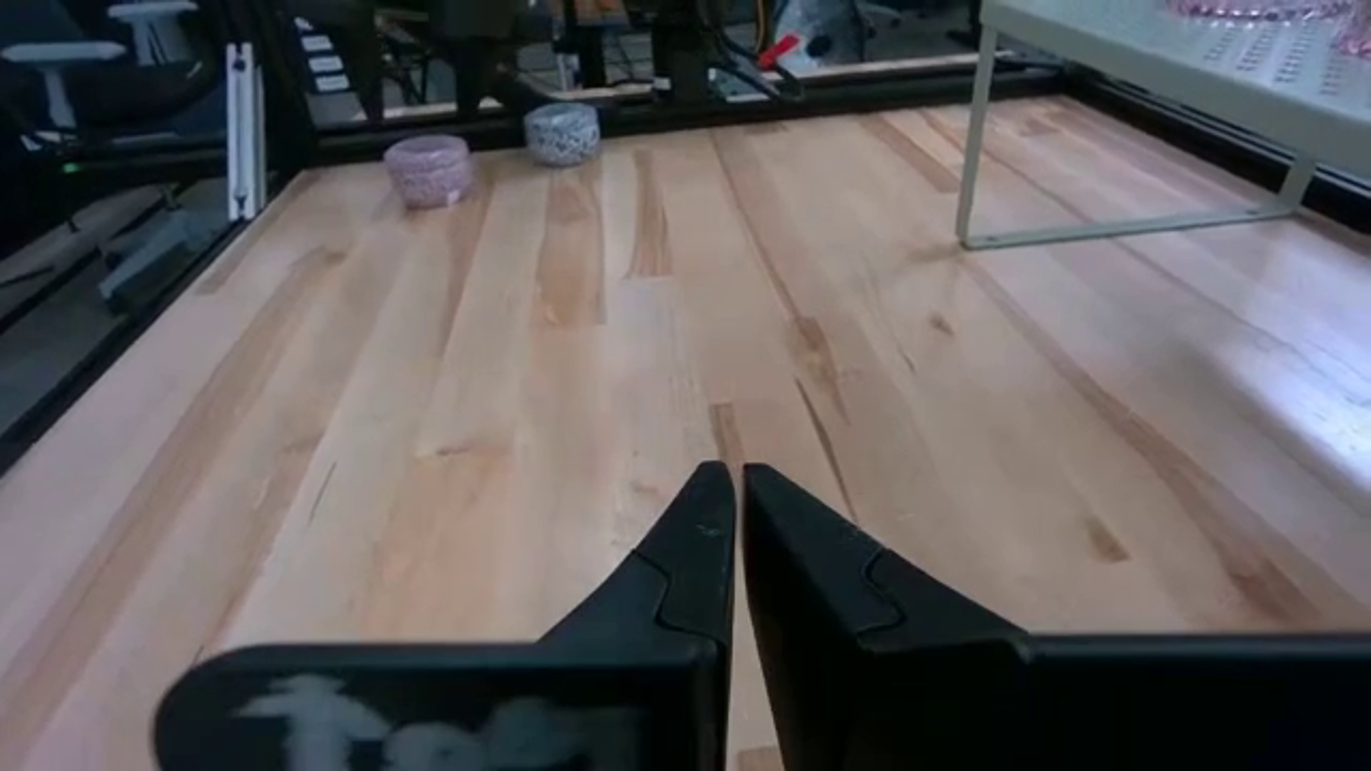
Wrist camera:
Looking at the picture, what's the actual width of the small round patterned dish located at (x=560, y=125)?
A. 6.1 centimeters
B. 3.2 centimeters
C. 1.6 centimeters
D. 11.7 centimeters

A.

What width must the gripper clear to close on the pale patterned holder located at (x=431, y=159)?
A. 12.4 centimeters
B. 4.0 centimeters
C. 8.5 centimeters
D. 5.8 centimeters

D.

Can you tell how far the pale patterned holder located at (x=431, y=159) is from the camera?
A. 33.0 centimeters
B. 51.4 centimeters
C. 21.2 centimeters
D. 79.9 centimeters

B.

